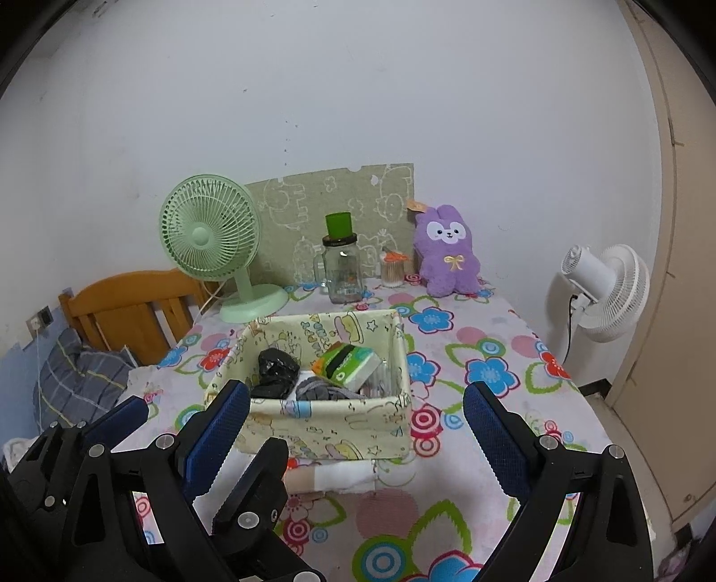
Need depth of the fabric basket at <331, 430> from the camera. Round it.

23 centimeters.

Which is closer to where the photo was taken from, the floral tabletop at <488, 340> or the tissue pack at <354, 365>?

The tissue pack.

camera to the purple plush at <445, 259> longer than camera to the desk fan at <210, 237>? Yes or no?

Yes.

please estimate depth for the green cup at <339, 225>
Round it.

54 centimeters.

